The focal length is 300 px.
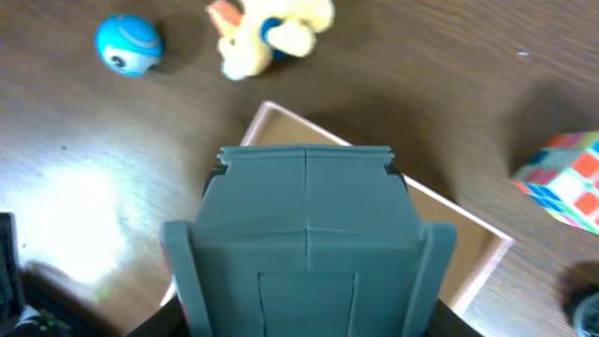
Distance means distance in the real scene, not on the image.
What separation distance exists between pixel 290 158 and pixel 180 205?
309 mm

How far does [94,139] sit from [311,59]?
0.282m

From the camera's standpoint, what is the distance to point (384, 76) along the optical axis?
29.9cm

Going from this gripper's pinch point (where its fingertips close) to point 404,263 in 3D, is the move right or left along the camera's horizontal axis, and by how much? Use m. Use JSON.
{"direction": "right", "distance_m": 0.021}

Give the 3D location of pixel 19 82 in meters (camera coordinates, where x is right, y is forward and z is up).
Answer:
(-0.362, 0.392, 0.110)

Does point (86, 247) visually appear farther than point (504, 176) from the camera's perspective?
Yes

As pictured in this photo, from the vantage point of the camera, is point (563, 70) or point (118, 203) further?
point (118, 203)

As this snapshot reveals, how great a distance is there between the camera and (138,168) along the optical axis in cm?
36.2

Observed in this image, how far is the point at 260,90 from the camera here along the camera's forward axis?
1.069 ft

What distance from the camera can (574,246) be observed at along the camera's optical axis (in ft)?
0.894

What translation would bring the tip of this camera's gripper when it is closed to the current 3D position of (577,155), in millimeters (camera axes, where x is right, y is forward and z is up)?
(208, 128, 43)

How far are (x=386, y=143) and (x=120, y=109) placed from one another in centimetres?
31.1

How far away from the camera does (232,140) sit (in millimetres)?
335

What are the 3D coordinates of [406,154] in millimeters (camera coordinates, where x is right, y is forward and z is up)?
(108, 298, 12)

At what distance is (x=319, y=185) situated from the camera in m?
0.069

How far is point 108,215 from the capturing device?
0.374 meters

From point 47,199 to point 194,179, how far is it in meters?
0.215

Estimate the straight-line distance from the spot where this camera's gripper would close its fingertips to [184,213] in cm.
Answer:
28.9

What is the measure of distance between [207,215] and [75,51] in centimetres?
43.0

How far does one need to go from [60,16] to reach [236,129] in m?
0.274

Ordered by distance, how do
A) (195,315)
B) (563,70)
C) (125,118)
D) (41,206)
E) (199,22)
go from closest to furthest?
1. (195,315)
2. (563,70)
3. (199,22)
4. (125,118)
5. (41,206)

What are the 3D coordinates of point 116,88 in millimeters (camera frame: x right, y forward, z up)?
(-217, 363, 95)

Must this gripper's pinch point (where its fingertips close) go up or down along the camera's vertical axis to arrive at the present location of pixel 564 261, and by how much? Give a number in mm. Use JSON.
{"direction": "down", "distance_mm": 51}

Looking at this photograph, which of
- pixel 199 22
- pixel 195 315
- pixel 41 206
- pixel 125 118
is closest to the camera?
pixel 195 315

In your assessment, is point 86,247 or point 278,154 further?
point 86,247

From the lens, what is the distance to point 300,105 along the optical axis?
12.51 inches

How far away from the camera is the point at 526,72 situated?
0.273m
